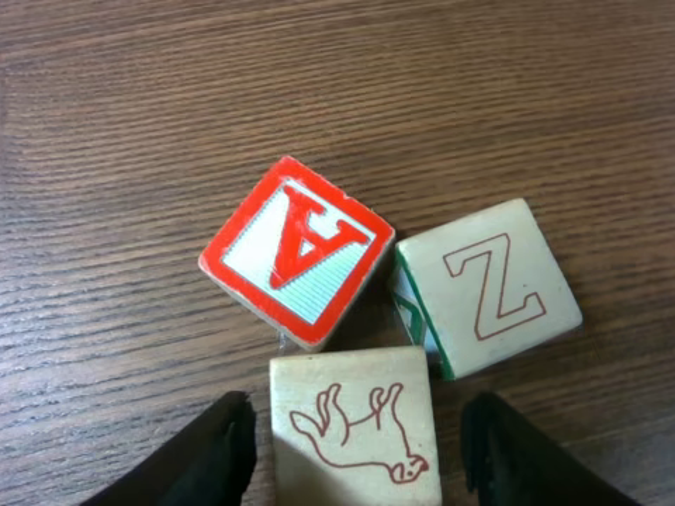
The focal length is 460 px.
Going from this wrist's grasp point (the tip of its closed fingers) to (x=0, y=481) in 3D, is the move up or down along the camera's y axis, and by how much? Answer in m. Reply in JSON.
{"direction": "down", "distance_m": 0.018}

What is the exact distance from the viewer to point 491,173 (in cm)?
13.1

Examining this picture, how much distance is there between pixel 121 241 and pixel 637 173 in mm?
150

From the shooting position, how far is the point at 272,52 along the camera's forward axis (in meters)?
0.141

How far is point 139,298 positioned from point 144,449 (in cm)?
3.6

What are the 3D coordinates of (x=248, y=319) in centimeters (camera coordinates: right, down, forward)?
(-2.3, 1.7, 11.9)

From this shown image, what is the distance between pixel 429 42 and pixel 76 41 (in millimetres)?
107

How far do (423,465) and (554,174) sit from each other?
9.3 centimetres

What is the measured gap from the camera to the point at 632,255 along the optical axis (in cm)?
12.5

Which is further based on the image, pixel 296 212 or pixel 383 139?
pixel 383 139

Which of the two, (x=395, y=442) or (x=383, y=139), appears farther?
(x=383, y=139)

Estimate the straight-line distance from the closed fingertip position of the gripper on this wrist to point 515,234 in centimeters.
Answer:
5.0

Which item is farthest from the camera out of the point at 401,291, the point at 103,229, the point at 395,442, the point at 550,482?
the point at 103,229

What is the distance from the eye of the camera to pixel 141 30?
14.2 cm

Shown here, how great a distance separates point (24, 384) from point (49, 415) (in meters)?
0.010

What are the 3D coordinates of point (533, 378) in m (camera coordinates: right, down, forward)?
(0.052, 0.033, 0.116)

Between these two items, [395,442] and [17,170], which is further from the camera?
[17,170]

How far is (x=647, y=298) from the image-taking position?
122 millimetres

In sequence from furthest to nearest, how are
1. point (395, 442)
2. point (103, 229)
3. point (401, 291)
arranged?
point (103, 229) → point (401, 291) → point (395, 442)

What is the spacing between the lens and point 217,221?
0.126m

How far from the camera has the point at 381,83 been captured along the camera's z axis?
139 mm

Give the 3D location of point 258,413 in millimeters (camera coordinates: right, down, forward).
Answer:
(-19, 40, 113)

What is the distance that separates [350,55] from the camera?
0.463ft

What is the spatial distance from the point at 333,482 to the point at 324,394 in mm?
16

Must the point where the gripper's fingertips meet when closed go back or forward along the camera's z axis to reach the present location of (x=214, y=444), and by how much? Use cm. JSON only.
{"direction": "back", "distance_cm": 2.3}

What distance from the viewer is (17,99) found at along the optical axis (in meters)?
0.135

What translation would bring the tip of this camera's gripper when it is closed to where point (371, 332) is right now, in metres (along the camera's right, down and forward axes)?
(0.003, -0.013, 0.023)
